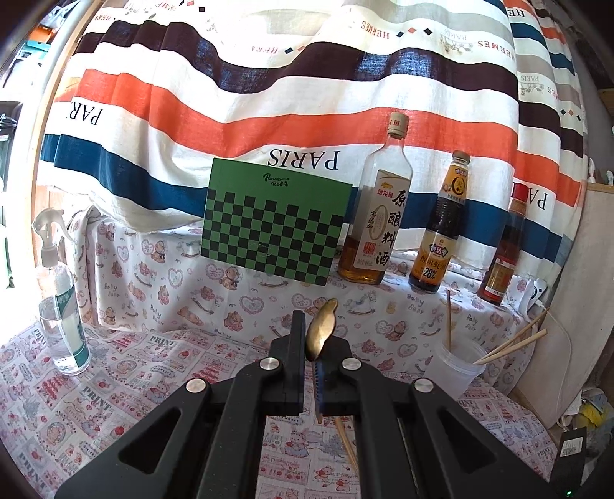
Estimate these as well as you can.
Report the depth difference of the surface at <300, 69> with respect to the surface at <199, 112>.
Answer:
Approx. -4.7 centimeters.
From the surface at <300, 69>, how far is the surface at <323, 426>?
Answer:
Approx. 48.4 centimeters.
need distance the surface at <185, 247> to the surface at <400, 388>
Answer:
Approx. 34.0 centimeters.
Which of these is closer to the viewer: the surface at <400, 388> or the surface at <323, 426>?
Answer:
The surface at <400, 388>.
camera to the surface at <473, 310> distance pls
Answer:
Approx. 32.8 centimeters.
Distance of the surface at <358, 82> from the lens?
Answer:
Approx. 31.4 centimeters.
